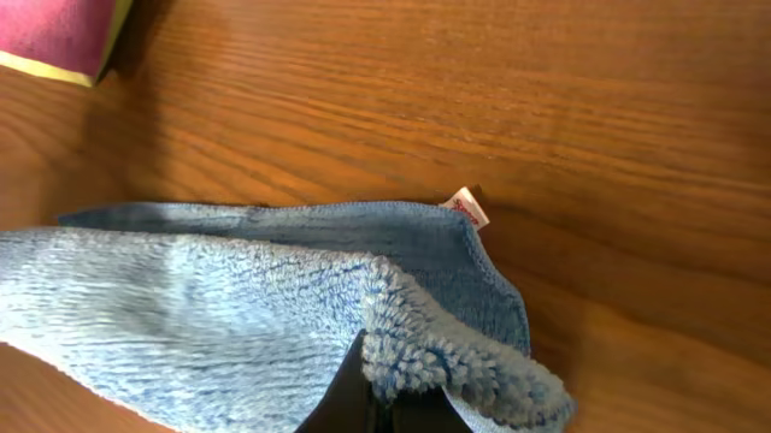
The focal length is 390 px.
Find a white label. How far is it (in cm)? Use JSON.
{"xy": [461, 203], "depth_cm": 19.0}
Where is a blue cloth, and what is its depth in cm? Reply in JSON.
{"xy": [196, 306], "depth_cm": 18.5}
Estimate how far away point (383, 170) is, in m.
0.209
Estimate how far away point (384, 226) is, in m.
0.193
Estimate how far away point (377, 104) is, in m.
0.222
